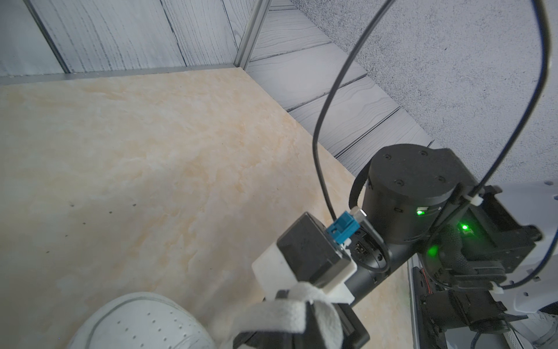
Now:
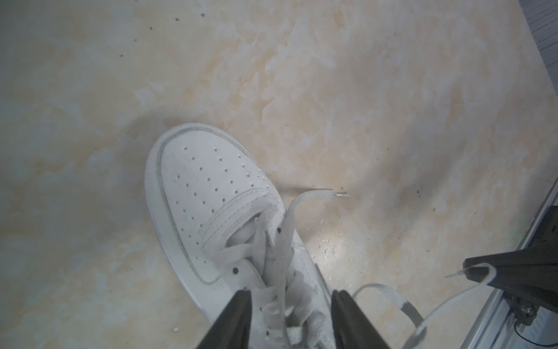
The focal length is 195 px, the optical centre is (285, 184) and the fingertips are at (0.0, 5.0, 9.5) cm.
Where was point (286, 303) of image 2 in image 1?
out of view
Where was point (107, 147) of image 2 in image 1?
out of view
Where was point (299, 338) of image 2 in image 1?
out of view
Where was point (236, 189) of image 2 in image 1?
[170, 344]
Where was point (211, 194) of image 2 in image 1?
out of view
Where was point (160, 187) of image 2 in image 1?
out of view
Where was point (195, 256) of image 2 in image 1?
out of view
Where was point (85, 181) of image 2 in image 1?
out of view
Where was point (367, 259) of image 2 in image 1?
out of view
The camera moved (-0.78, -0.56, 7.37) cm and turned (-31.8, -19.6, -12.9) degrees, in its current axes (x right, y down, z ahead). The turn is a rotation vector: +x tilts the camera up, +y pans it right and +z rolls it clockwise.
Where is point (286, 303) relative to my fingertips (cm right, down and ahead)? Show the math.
Match in image 1: out of view, so can't triangulate
Estimated depth ≈ 10.8 cm
Right of the camera ≈ 0.1 cm
Down from the camera ≈ 6.1 cm
Offset = (right, down, depth) − fingertips = (0.1, 6.1, 10.8) − (0.0, 5.0, 9.5) = (0.1, 1.1, 1.3) cm
Would closing now pinch that exact spot? maybe
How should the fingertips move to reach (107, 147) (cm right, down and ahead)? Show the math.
Match in image 1: out of view, so can't triangulate
Estimated depth ≈ 15.4 cm
Right of the camera = (x − centre x) × depth ÷ focal length = (107 − 285) × 15.4 ÷ 195 = -14.1 cm
Down from the camera = (y − centre y) × depth ÷ focal length = (147 − 184) × 15.4 ÷ 195 = -2.9 cm
Offset = (right, down, depth) − fingertips = (-14.1, -2.9, 15.4) − (0.0, 5.0, 9.5) = (-14.1, -7.9, 5.9) cm
Would closing now pinch that exact spot? no
